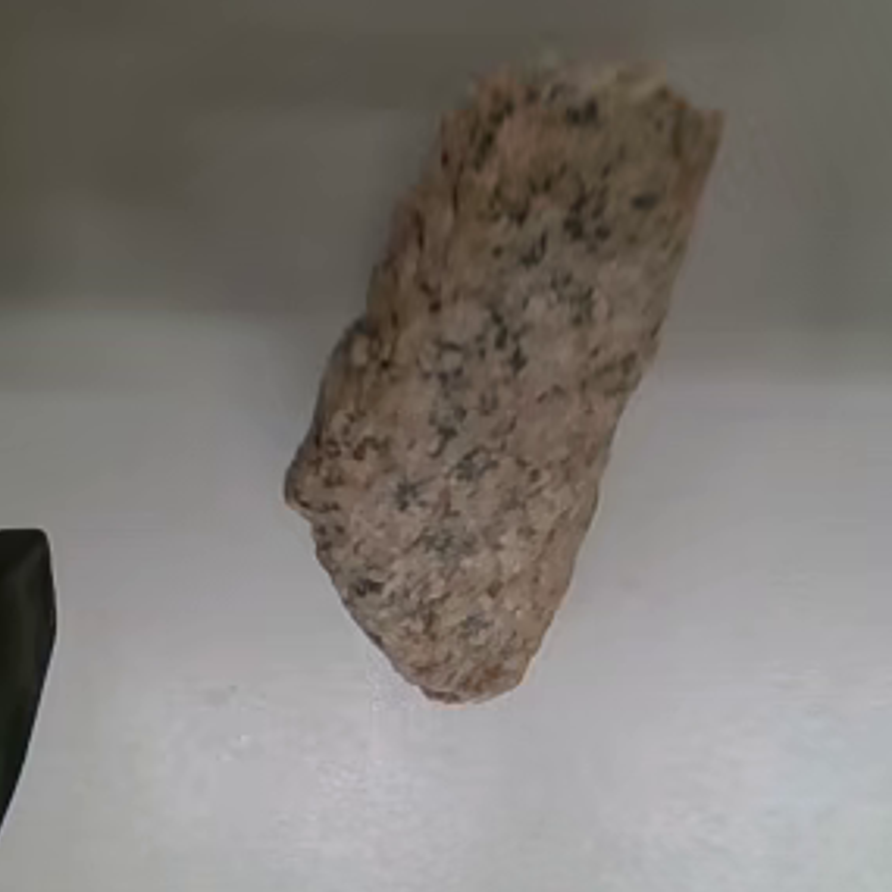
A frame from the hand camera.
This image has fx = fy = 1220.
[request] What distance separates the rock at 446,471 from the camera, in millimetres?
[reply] Around 110 mm.
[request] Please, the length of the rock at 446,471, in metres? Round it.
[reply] Around 0.06 m.
